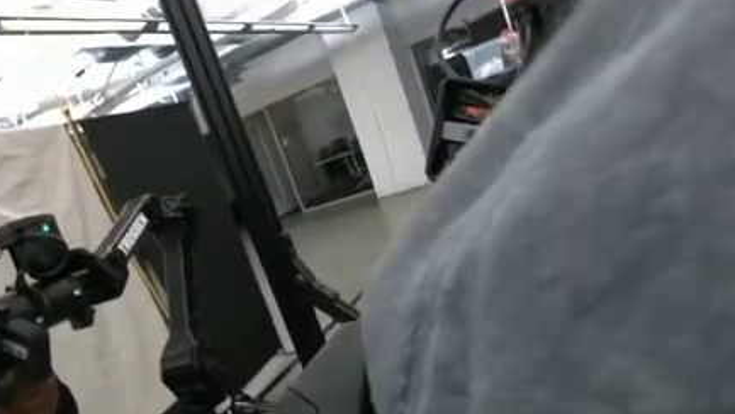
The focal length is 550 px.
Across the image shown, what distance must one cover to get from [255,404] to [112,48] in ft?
11.198

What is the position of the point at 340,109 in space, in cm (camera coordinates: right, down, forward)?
(-27.5, -91.4, 529.3)

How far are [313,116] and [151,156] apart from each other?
2.568m

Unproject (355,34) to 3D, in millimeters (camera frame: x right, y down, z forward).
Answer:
(-131, -1603, 5293)

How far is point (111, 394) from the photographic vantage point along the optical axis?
2.394 m

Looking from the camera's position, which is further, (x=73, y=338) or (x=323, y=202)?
(x=323, y=202)

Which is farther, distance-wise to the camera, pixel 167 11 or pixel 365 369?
pixel 167 11

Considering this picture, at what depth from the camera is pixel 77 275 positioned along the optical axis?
61.3 cm

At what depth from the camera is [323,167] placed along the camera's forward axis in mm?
5311

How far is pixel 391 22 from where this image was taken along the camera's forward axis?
204.98 inches

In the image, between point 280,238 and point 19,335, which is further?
point 280,238

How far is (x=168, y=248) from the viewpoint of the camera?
0.873 metres

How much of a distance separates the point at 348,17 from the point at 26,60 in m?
2.938

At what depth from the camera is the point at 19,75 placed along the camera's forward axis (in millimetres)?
3130

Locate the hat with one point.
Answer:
(571, 314)

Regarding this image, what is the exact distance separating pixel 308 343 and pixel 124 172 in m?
2.289

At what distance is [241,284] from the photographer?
128.19 inches

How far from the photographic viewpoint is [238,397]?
2.847ft
